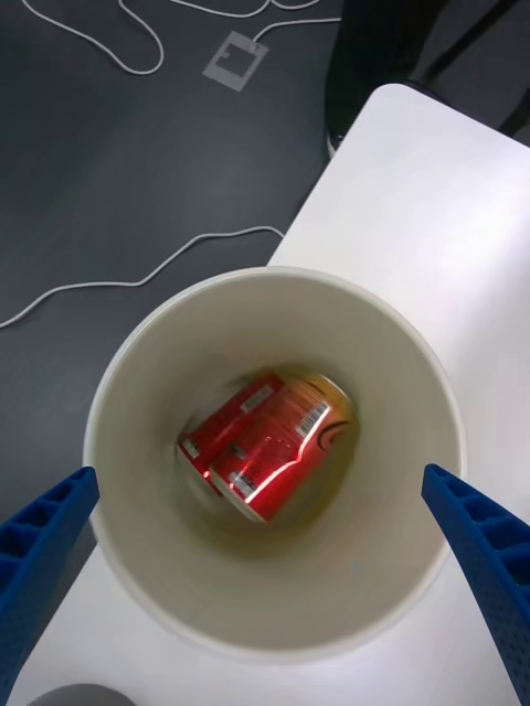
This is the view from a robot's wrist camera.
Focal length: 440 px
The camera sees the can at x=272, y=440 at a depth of 0.35 m.
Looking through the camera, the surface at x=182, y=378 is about 0.33 m away.
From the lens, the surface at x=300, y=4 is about 1.69 m away.
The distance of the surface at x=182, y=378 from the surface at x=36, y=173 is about 1.40 m.
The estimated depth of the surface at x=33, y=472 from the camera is 1.16 m.
